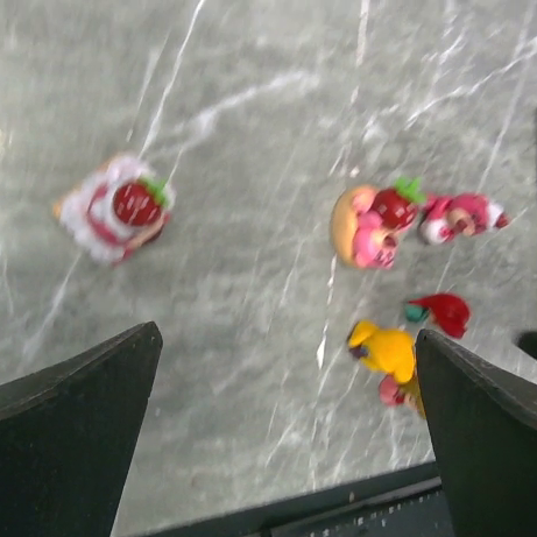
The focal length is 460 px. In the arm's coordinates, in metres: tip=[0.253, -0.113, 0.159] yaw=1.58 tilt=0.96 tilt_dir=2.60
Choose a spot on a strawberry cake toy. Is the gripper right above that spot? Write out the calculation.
Strawberry cake toy: at (117, 210)
Going straight down, the gripper lands at: (146, 289)
Error right in the picture ≈ -0.031 m
Error up in the picture ≈ 0.043 m
Picture right, in the arm's axes = (cos(yaw), sin(yaw)) = (cos(1.58), sin(1.58)) = (-0.009, 1.000)
Picture up, in the arm's axes = (-sin(yaw), cos(yaw)) = (-1.000, -0.009)
Move = error right * picture right + error up * picture up = -0.031 * (-0.009, 1.000) + 0.043 * (-1.000, -0.009) = (-0.043, -0.031) m
Target = tip + move = (0.253, -0.113) + (-0.043, -0.031) = (0.210, -0.144) m
Length of the move = sqrt((-0.043)^2 + (-0.031)^2) = 0.053 m
Lined up (within 0.02 m)? 0.053 >= 0.02, so no
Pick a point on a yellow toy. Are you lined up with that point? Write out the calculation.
Yellow toy: at (381, 350)
Going straight down, the gripper lands at: (146, 289)
Error right in the picture ≈ 0.157 m
Error up in the picture ≈ -0.050 m
Picture right, in the arm's axes = (cos(yaw), sin(yaw)) = (cos(1.58), sin(1.58)) = (-0.009, 1.000)
Picture up, in the arm's axes = (-sin(yaw), cos(yaw)) = (-1.000, -0.009)
Move = error right * picture right + error up * picture up = 0.157 * (-0.009, 1.000) + (-0.050) * (-1.000, -0.009) = (0.049, 0.157) m
Target = tip + move = (0.253, -0.113) + (0.049, 0.157) = (0.302, 0.044) m
Length of the move = sqrt(0.049^2 + 0.157^2) = 0.164 m
Lined up (within 0.02 m)? 0.164 >= 0.02, so no
